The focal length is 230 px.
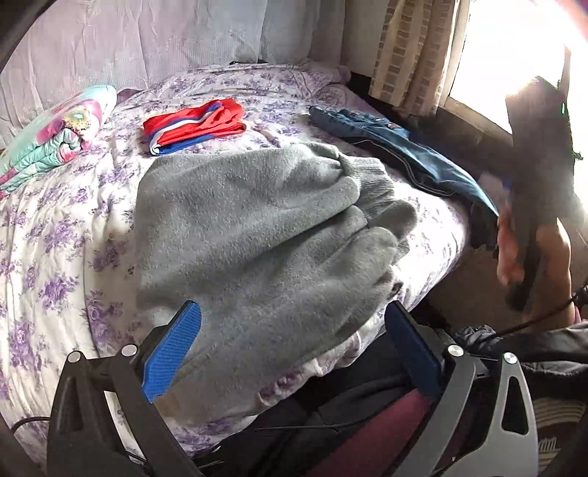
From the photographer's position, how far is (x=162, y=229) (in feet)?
0.501

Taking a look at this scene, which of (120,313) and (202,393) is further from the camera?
(120,313)

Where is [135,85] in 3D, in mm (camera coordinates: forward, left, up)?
(551, 597, 594)

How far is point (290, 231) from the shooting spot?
6.19 inches

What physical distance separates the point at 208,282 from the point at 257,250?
4.2 centimetres

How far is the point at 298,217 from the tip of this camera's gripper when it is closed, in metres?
0.060

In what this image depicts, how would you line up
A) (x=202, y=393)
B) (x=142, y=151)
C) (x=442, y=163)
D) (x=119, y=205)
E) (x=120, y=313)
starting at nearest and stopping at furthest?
(x=202, y=393) < (x=120, y=313) < (x=119, y=205) < (x=142, y=151) < (x=442, y=163)

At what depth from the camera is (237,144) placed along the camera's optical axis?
404 mm

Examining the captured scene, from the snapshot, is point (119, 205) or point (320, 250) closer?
point (320, 250)

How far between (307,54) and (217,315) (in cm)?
109.6

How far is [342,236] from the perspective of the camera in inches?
6.53

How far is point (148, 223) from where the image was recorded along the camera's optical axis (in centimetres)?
15.6

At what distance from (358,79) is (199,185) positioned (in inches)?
41.45

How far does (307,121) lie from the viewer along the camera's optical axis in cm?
57.5

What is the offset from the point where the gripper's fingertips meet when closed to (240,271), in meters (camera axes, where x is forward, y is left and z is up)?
(0.024, 0.036, 0.013)

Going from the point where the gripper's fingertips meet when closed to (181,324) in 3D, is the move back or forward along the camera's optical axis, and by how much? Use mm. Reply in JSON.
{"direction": "back", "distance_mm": 47}

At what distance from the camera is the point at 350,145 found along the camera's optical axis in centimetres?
49.1

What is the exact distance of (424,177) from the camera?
405 millimetres

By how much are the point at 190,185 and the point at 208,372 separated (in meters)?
0.139

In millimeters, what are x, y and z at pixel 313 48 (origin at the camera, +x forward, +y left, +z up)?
(763, -97, 889)

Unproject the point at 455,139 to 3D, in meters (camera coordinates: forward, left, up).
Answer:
(0.667, -0.654, 0.408)

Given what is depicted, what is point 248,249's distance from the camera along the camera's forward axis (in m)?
0.152

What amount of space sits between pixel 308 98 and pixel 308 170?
785mm

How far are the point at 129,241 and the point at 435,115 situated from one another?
1.040 m

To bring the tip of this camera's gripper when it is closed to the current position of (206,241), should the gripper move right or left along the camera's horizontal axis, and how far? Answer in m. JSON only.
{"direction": "left", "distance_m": 0.060}

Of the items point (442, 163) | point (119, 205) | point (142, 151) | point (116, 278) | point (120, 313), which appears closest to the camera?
point (120, 313)

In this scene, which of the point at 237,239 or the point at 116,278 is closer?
the point at 237,239
